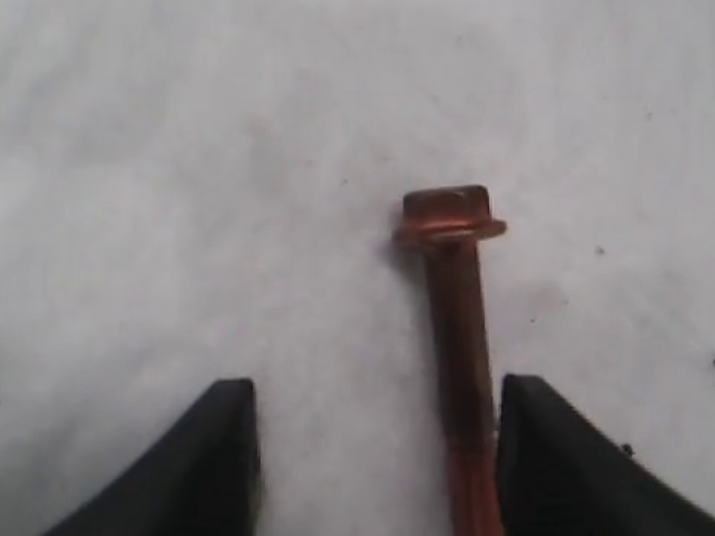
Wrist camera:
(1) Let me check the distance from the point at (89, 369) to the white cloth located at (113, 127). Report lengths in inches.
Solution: ~1.6 in
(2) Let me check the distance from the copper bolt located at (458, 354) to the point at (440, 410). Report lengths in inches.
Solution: ~0.5 in
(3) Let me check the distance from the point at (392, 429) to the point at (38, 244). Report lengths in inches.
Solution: ~2.8 in
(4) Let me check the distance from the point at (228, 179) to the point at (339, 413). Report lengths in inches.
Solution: ~1.9 in
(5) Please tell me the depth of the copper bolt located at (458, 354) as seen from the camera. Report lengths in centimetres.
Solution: Somewhere near 13.9 cm.
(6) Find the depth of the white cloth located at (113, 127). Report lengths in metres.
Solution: Close to 0.127 m.
